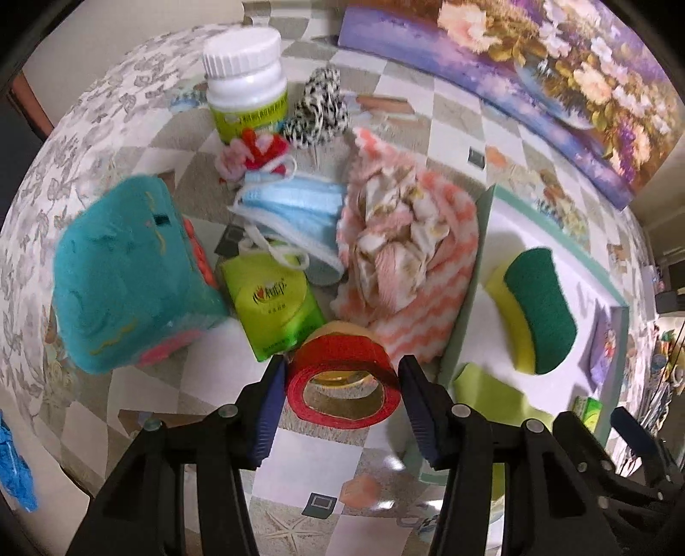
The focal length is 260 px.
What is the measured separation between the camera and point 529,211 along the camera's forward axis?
0.184 metres

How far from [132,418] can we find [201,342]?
92 mm

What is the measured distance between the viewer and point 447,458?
0.200 ft

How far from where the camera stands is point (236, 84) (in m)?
0.112

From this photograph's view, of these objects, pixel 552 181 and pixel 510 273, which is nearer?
pixel 510 273

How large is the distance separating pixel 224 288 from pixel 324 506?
0.567 feet

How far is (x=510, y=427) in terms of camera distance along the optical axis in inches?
2.61

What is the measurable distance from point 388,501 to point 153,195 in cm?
24.1

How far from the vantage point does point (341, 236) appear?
154 millimetres

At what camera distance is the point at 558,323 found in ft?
0.527

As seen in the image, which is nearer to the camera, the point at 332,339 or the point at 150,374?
the point at 332,339

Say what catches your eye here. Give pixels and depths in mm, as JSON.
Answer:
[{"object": "glossy green tissue pack", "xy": [278, 306], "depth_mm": 145}, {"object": "fuzzy teal plush block", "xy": [129, 278], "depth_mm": 77}, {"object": "pleated blue face mask", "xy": [296, 214], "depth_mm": 162}, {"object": "checked desk", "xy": [300, 492], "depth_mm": 145}, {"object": "crumpled pink zigzag cloth", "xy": [435, 306], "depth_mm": 163}]

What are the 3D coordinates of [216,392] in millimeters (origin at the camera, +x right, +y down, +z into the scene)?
(-83, 66, 152)

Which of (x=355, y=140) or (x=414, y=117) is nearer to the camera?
(x=355, y=140)

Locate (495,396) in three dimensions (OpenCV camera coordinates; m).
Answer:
(0.114, 0.075, 0.158)

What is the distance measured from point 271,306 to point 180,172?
153 millimetres

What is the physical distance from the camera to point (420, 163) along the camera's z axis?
0.677 ft

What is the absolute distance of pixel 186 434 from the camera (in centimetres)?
6.4
